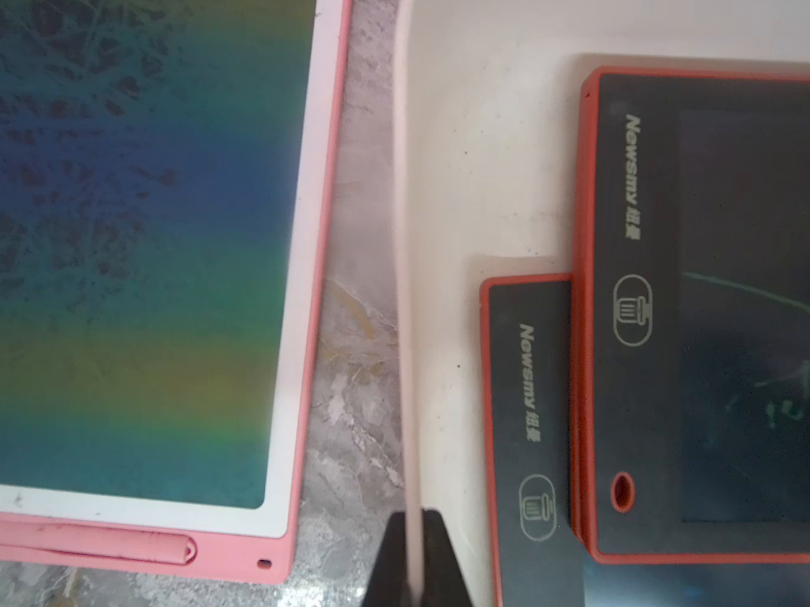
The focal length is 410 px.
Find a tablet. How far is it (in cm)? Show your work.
Location: (788, 424)
Edges: (789, 78), (789, 561)
Size in the image = 561 - 78 = 483 px
Real size: about 14.7 cm
Distance = focal length * real size / size in the image = 410 * 14.7 / 483 = 12.5 cm
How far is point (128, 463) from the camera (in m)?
0.140
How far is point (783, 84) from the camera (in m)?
0.134
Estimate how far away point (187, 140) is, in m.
0.141
